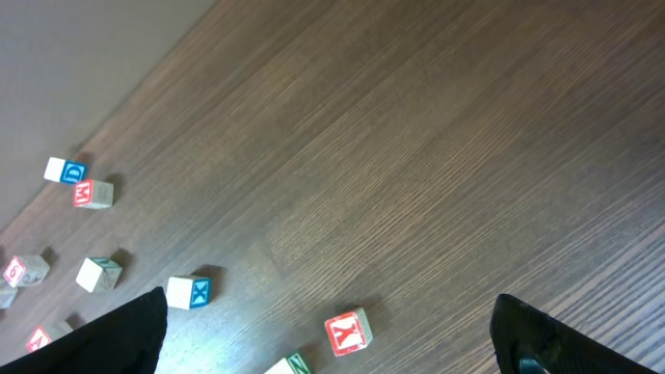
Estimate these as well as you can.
Input: Point (635, 63) or point (114, 95): which one is nearer the camera?
Output: Point (635, 63).
Input: How long would a straight line from point (657, 282) to point (635, 63) be, in millimetres?
Output: 180 mm.
Input: How far does point (481, 103) lie from the point of view of this shot, in millimetres?
Output: 317 mm.
Input: Okay, point (23, 204) versus point (341, 159): which one's closer to the camera?
Output: Point (341, 159).
Input: How much distance separates the camera from point (149, 165), in millimetres?
Output: 430 mm.
Input: How far apart are point (149, 165) and point (341, 159) in real space, point to point, in millimetres?
Output: 256 mm.
Input: Given 600 mm, is point (657, 282) nearer the camera than that?
Output: Yes.
